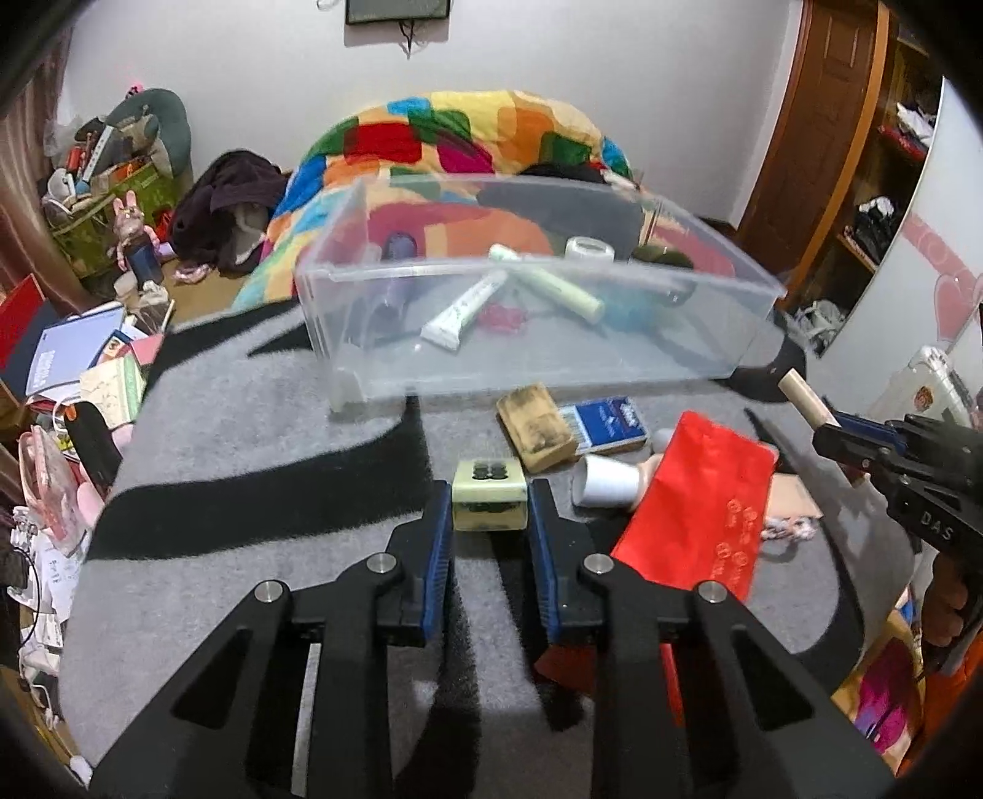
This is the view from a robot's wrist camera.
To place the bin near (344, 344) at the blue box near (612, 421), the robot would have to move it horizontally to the right in the image.
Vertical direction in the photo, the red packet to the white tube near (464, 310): up.
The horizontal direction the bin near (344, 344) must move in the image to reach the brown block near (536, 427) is right.
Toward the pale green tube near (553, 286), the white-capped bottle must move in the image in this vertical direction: up.
